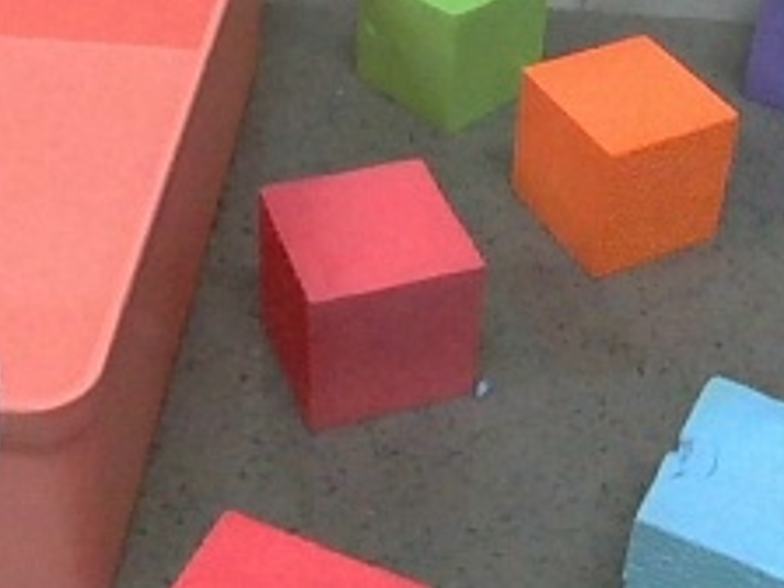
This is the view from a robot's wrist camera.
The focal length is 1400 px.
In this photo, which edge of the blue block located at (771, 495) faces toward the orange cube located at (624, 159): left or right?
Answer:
left
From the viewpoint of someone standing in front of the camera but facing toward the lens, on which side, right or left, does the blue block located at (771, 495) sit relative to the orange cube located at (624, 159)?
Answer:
left
